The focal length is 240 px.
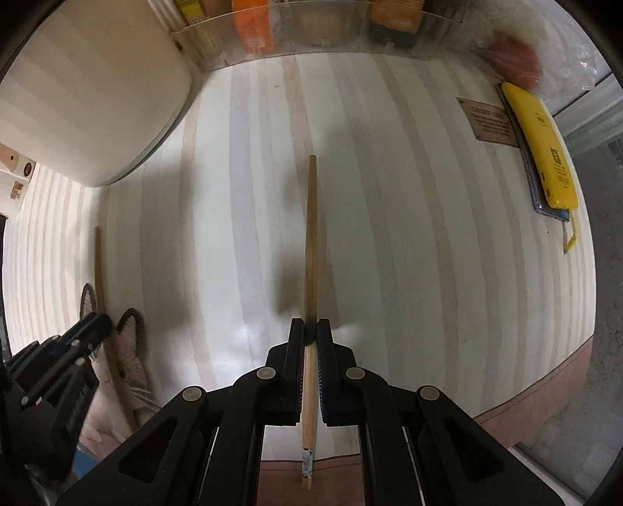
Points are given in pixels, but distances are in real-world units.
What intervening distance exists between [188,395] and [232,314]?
8.4 cm

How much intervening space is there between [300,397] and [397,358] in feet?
0.30

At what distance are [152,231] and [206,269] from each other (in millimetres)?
57

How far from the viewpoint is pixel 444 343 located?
13.8cm

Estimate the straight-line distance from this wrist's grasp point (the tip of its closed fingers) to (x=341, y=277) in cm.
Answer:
3.6

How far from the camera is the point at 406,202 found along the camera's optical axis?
144 mm

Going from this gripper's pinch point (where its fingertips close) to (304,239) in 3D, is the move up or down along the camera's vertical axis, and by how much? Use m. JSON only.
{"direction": "up", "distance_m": 0.051}

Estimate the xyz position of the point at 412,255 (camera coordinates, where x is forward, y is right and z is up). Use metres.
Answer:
(0.142, 0.064, 0.005)

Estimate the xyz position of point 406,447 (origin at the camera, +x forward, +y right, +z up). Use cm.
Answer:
(4.3, 2.4, -4.5)

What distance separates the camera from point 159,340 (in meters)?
0.15

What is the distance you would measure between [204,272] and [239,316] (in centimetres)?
3.7

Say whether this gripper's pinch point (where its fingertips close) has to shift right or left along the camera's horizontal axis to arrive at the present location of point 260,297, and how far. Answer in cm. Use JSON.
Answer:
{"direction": "left", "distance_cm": 3.2}

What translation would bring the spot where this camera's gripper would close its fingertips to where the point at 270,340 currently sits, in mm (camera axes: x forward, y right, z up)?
(14, -26, -11)

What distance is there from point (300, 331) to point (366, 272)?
0.06m

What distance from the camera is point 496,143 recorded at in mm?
143

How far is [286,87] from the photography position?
0.15m

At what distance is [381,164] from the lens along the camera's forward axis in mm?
145

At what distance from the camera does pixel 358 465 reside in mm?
136

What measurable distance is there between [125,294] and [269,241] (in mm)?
128

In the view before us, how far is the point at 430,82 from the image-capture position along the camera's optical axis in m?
0.15

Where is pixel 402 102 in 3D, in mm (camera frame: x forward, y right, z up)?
(147, 72, 127)

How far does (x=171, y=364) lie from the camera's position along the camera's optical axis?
0.14 m
